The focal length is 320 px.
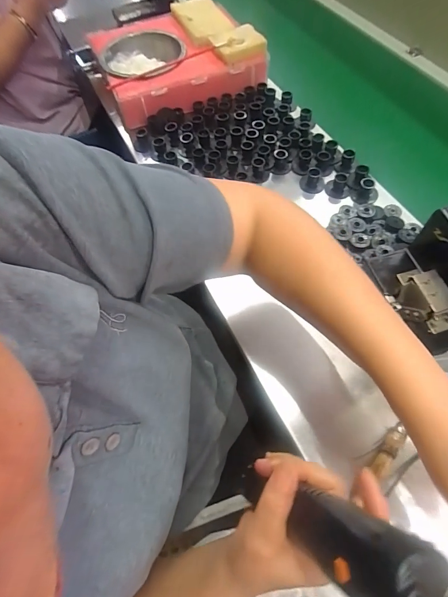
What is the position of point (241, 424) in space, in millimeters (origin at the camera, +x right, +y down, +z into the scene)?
(28, 191, 480)

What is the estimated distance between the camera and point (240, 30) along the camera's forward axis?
1.897ft

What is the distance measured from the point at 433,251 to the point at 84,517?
41.0cm

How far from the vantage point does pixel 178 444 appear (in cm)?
30.8

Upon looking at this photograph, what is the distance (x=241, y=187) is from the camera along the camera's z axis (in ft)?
0.954

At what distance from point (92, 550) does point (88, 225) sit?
0.733 ft

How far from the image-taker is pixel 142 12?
748mm

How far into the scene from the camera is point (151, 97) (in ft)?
1.852

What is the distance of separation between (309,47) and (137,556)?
1036mm

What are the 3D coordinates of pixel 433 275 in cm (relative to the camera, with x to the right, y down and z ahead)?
(21.7, -2.4, 32.1)

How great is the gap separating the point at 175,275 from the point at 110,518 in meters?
0.191

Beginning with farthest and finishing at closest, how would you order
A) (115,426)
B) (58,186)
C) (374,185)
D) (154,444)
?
(374,185) > (154,444) > (115,426) > (58,186)

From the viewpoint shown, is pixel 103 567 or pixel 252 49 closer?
pixel 103 567

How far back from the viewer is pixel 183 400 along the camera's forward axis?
32.0 centimetres

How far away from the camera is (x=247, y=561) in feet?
0.672

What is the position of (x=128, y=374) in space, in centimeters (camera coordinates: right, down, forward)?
(-7.3, 5.9, 25.1)

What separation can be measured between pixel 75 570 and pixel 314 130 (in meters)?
0.653

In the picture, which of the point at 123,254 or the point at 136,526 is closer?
the point at 123,254

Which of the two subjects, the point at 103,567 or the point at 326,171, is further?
the point at 326,171

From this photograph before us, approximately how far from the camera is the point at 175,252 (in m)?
0.240

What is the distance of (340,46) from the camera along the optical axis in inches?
29.76

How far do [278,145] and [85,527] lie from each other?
0.556 meters

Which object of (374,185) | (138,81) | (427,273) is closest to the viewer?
(427,273)
